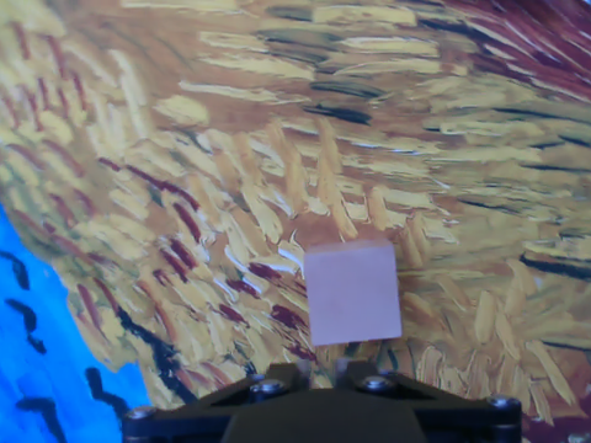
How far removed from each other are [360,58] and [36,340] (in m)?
0.32

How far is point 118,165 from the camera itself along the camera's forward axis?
0.42 meters

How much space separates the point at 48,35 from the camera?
41.5 centimetres

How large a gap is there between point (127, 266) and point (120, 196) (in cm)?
5.2

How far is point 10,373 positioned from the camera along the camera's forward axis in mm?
433

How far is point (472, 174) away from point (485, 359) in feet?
0.46

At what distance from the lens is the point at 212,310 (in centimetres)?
42.0

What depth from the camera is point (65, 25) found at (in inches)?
16.30

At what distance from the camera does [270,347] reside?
420 millimetres

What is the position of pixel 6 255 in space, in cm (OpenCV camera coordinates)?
(-21.2, 2.5, 42.7)

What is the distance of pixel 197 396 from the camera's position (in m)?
0.42

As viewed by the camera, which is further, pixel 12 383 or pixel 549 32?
pixel 12 383

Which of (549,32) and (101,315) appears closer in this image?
(549,32)

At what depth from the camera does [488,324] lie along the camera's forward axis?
40.7 centimetres

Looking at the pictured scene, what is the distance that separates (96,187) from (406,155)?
22.9 centimetres

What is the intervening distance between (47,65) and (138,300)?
18.3cm

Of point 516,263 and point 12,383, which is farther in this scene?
point 12,383

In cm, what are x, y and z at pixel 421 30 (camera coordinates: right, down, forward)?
(9.1, -13.8, 39.6)

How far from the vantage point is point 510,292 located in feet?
1.33

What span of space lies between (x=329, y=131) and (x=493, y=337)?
19.6cm

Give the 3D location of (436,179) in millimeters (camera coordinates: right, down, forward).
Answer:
(104, -31, 403)
